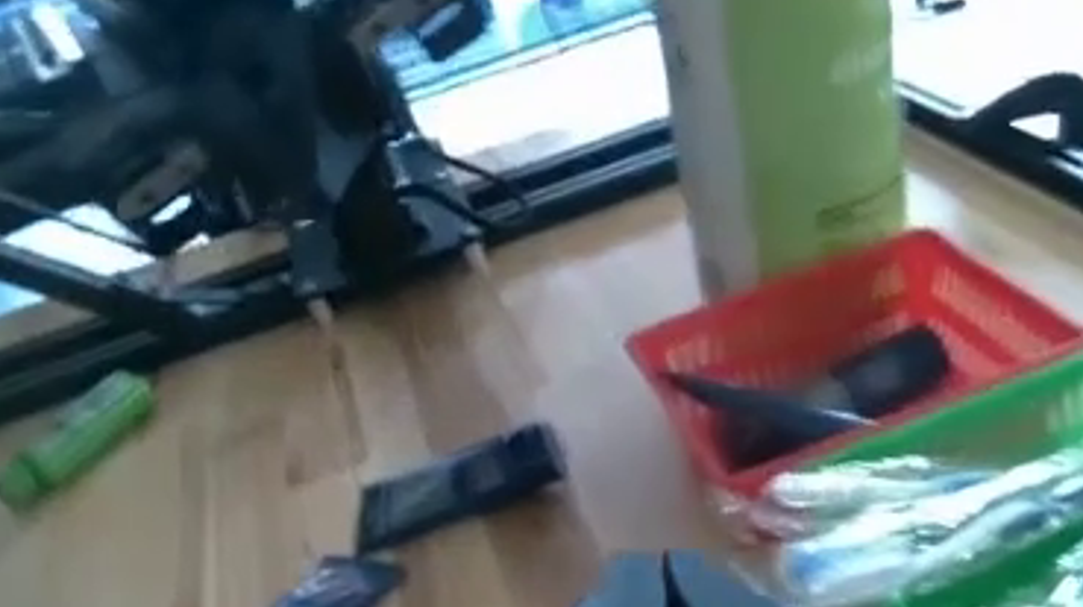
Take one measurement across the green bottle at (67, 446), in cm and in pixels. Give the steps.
True span ~ 10.1 cm
Opposite edges: (3, 502), (145, 380)
Apparent span = sqrt((145 - 3)**2 + (502 - 380)**2) = 187 px
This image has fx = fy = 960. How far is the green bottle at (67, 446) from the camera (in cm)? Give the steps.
Depth = focal length * true span / apparent span = 960 * 10.1 / 187 = 51.9 cm
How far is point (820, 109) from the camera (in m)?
0.396
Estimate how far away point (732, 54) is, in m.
0.384
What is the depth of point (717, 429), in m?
0.393
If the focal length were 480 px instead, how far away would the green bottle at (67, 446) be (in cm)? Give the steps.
Depth = focal length * true span / apparent span = 480 * 10.1 / 187 = 25.9 cm
